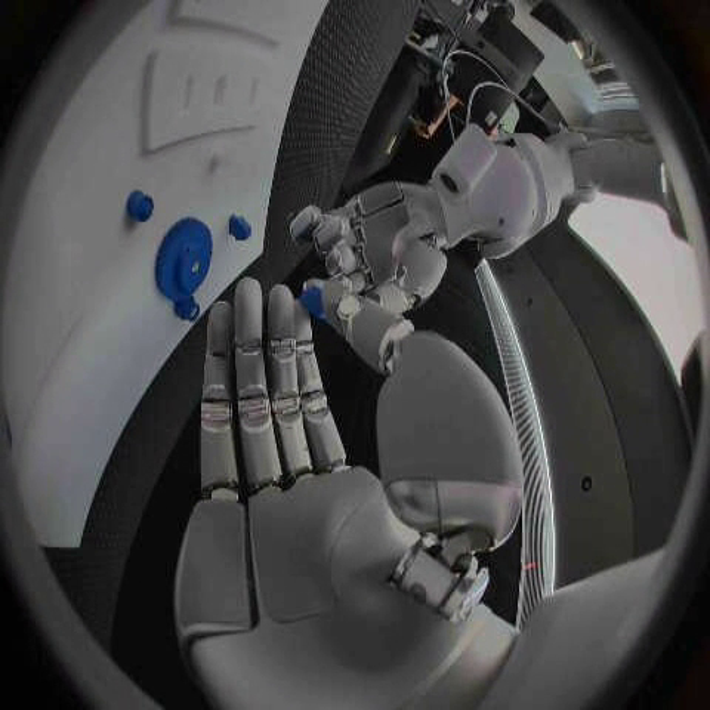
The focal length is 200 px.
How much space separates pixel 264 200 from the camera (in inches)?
8.43

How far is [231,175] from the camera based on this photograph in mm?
137

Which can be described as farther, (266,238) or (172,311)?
(266,238)

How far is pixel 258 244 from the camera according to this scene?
0.261 meters

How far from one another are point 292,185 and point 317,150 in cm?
7.4

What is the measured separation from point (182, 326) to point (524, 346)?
2247 mm

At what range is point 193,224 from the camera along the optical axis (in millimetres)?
116

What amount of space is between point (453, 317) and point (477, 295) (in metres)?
0.980

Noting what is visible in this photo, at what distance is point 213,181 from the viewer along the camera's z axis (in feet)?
0.398

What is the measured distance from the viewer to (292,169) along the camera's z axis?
23.8cm

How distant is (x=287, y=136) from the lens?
0.602 feet

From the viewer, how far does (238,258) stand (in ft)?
0.745

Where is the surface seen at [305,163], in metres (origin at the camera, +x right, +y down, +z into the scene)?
(-0.071, -0.248, 0.261)

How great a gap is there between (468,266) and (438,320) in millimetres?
1704

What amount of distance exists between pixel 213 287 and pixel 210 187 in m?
0.102

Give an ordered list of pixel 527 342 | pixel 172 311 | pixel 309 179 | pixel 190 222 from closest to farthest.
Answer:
pixel 190 222 → pixel 172 311 → pixel 309 179 → pixel 527 342

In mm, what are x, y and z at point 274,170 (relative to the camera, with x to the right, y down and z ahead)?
(-95, -187, 202)

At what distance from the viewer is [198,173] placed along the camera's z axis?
10.2cm

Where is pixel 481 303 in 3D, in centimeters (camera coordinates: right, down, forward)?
(160.5, -49.5, 208.1)

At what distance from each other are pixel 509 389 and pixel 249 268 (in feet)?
6.900

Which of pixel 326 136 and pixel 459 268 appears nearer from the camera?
pixel 326 136

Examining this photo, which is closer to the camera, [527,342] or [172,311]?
[172,311]

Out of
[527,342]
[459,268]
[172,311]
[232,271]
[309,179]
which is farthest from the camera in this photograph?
[459,268]
